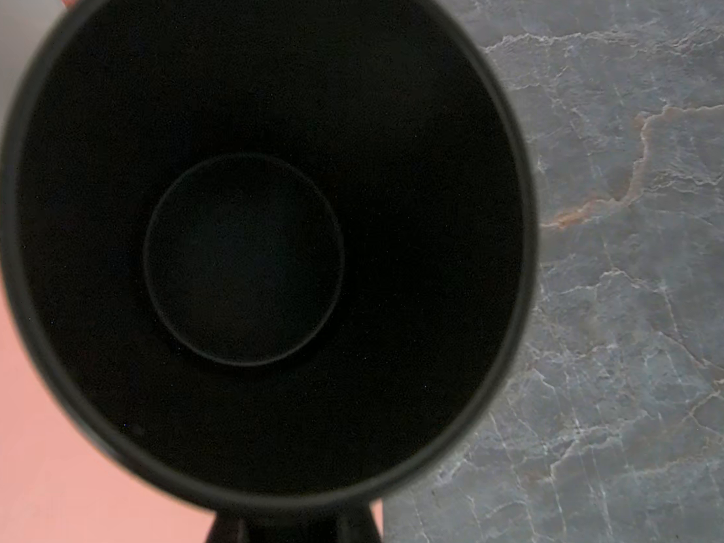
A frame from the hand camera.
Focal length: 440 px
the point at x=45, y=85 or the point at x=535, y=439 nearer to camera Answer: The point at x=45, y=85.
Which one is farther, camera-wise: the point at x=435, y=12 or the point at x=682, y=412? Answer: The point at x=682, y=412.
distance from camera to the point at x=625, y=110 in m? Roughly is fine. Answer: 0.24 m.
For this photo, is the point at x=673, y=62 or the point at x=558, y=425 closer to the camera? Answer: The point at x=558, y=425.
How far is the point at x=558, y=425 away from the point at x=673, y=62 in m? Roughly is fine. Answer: 0.19 m.
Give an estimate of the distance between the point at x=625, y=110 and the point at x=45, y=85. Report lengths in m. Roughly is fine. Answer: 0.26 m.
